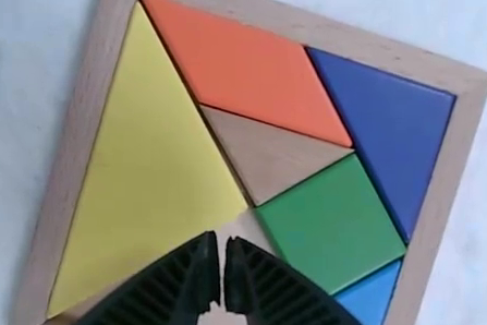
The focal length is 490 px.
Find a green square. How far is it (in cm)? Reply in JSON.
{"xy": [332, 227], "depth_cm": 15.4}
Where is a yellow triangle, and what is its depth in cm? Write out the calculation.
Pixel: (146, 176)
Opposite edges: (91, 159), (248, 204)
Size in the image = sqrt((248 - 91)**2 + (204 - 159)**2) = 163 px
Real size ~ 5.1 cm
Distance = focal length * real size / size in the image = 490 * 5.1 / 163 = 15.3 cm
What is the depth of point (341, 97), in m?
0.15
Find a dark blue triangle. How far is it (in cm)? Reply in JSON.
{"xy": [385, 134], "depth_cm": 15.5}
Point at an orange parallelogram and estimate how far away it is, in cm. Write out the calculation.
Pixel: (244, 68)
Opposite edges: (233, 112), (260, 29)
Size in the image = sqrt((260 - 233)**2 + (112 - 29)**2) = 87 px
Real size ~ 2.7 cm
Distance = focal length * real size / size in the image = 490 * 2.7 / 87 = 15.2 cm
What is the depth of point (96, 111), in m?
0.15
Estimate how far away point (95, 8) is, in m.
0.15
